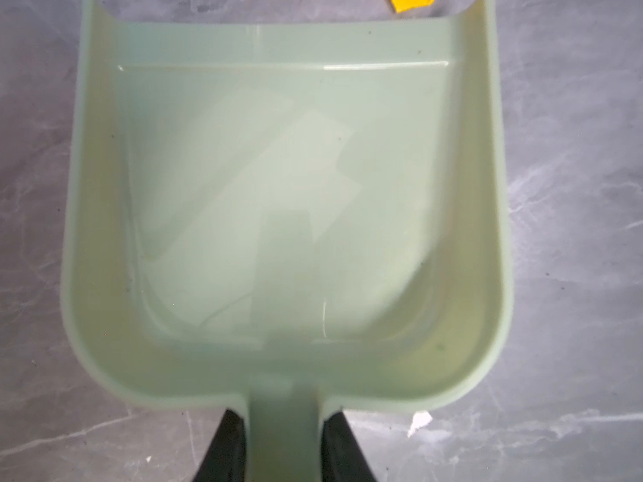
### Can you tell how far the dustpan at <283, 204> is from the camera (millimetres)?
107

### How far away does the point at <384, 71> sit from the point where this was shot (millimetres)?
110

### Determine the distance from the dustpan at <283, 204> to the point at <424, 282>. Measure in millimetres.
57

